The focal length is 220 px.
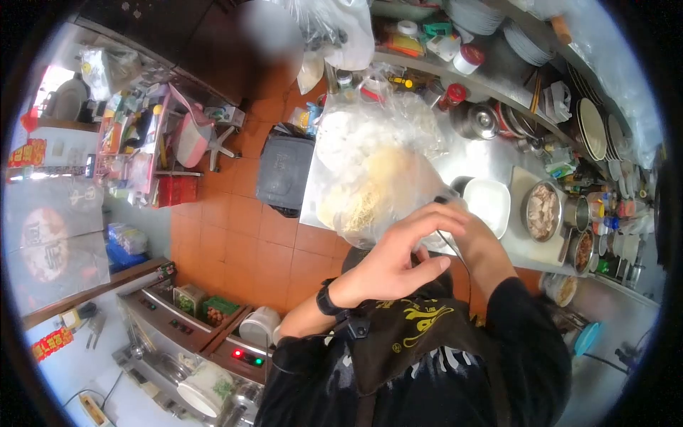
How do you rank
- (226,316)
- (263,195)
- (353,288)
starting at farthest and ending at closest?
(226,316), (263,195), (353,288)

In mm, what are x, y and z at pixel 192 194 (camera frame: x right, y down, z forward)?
(-1273, -183, 1567)

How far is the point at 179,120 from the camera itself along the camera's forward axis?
127.2 cm

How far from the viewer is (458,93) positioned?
0.549m

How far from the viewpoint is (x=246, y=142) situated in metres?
1.548

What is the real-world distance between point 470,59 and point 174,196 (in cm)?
194.6

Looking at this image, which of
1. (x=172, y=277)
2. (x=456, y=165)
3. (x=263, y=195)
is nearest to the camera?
(x=456, y=165)

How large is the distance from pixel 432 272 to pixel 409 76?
0.689 metres

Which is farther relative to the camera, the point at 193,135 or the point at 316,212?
the point at 193,135

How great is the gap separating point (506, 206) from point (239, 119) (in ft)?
5.798

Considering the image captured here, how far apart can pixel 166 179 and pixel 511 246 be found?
7.145ft

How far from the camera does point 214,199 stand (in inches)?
65.98

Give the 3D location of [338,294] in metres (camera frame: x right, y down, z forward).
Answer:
(-0.002, 0.101, 0.268)

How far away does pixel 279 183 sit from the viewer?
104.9cm

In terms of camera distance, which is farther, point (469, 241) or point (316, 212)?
point (316, 212)

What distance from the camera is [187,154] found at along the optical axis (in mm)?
1174

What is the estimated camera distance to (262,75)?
4.669ft

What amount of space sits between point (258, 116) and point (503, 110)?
164.1 centimetres

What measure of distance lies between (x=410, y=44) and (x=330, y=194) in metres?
0.488

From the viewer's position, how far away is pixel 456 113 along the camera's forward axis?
0.746 meters

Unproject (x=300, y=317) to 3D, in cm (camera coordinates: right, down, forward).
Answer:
(-7.1, 18.3, 35.8)

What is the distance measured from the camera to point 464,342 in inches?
7.79
